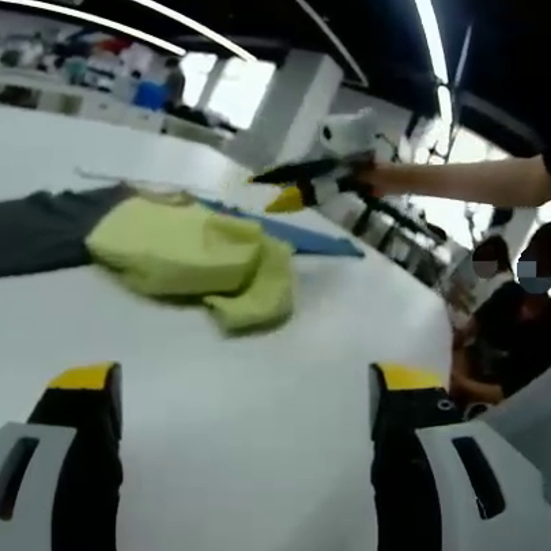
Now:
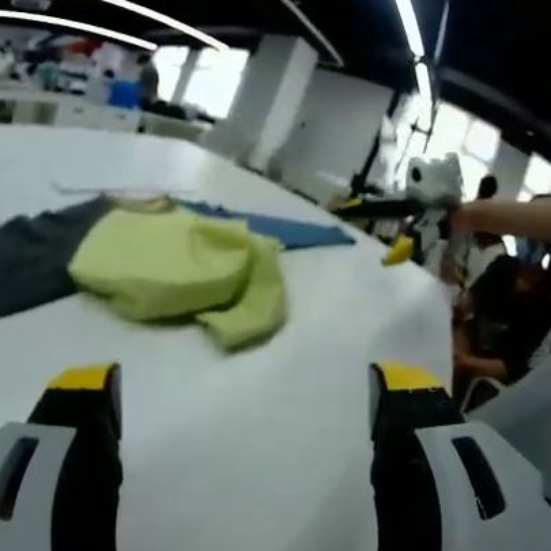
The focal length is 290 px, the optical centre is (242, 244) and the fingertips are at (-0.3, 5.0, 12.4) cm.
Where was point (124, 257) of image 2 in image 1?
[140, 239]
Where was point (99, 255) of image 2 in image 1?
[116, 233]
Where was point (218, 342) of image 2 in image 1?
[223, 323]
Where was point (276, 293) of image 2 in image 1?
[282, 286]
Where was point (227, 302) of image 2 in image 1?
[234, 290]
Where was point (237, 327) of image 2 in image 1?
[242, 311]
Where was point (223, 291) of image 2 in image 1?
[231, 280]
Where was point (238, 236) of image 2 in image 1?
[250, 232]
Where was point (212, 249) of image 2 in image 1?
[224, 242]
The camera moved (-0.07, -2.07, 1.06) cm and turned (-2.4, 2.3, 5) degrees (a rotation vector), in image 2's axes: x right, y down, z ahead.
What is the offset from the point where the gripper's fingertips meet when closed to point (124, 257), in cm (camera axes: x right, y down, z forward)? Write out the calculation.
In image 1: (140, 239)
Lens distortion: small
Corrected for the turn = (140, 239) rotated by (2.4, -2.3, -5) degrees = (126, 236)
Shift in y = 236 - 257 = -21 px
Pixels from centre = 236 - 244 = -8 px
Depth = (focal length · move down - pixels from centre · move ahead) / shift = (290 · (-2.07) - (-8) · 1.06) / (-21) = (-600.3 - (-8.48)) / (-21) = -591.82 / (-21) = 28.2 cm
Right of the camera ≈ -12.2 cm
Down from the camera ≈ 1.4 cm
Offset = (right, down, depth) - fingertips = (-12.2, 1.4, 28.2) - (-0.3, 5.0, 12.4) = (-11.9, -3.6, 15.8) cm
Between the fingers? no
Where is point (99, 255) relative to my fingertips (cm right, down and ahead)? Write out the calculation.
In image 1: (116, 233)
Lens distortion: large, but it mostly cancels out here
Corrected for the turn = (116, 233) rotated by (2.4, -2.3, -5) degrees = (101, 232)
Shift in y = 232 - 255 = -23 px
Pixels from centre = 232 - 244 = -12 px
Depth = (focal length · move down - pixels from centre · move ahead) / shift = (290 · (-2.07) - (-12) · 1.06) / (-23) = (-600.3 - (-12.72)) / (-23) = -587.58 / (-23) = 25.5 cm
Right of the camera ≈ -13.8 cm
Down from the camera ≈ 1.1 cm
Offset = (right, down, depth) - fingertips = (-13.8, 1.1, 25.5) - (-0.3, 5.0, 12.4) = (-13.5, -3.9, 13.1) cm
Between the fingers? no
